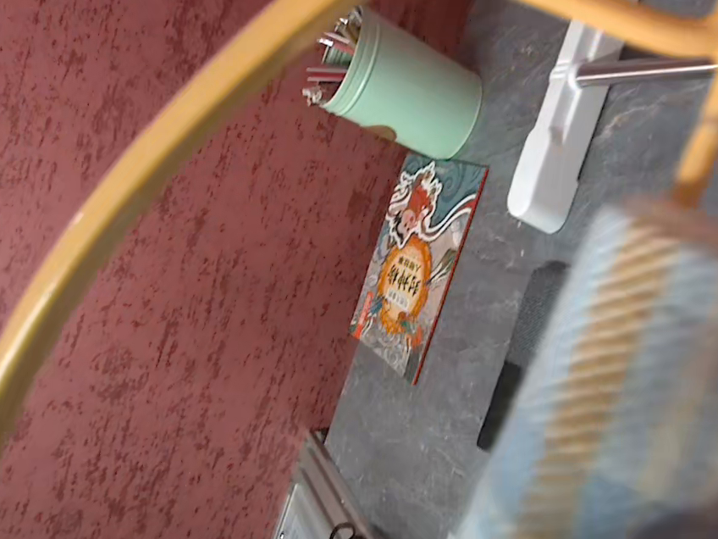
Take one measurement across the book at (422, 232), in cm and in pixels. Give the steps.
Real size ≈ 23.1 cm
Edges: (381, 356), (447, 160)
Size in the image = sqrt((447 - 381)^2 + (356 - 160)^2) = 207 px
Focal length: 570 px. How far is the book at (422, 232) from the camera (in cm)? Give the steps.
Depth = focal length * real size / size in the image = 570 * 23.1 / 207 = 63.6 cm
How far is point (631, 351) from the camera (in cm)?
9.5
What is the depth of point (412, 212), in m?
0.699
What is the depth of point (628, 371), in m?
0.096
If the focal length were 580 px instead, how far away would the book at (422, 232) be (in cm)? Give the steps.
Depth = focal length * real size / size in the image = 580 * 23.1 / 207 = 64.7 cm
